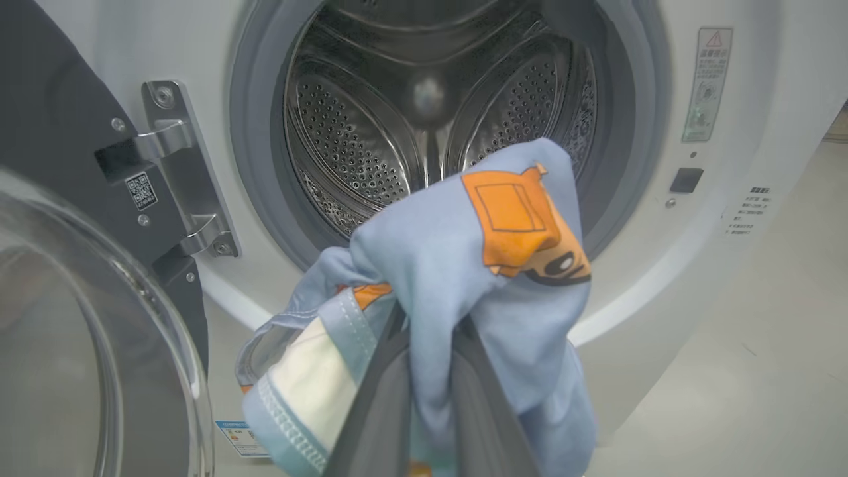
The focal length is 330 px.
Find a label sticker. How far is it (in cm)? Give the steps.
Pixel: (713, 37)
Opposite edges: (699, 141), (716, 28)
Size in the image = √((716 - 699)² + (141 - 28)²) = 114 px
Physical size ≈ 7.8 cm
Depth = focal length · physical size / size in the image = 330 · 7.8 / 114 = 22.6 cm
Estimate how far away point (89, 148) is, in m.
0.167
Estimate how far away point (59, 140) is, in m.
0.152
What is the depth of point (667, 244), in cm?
31.1
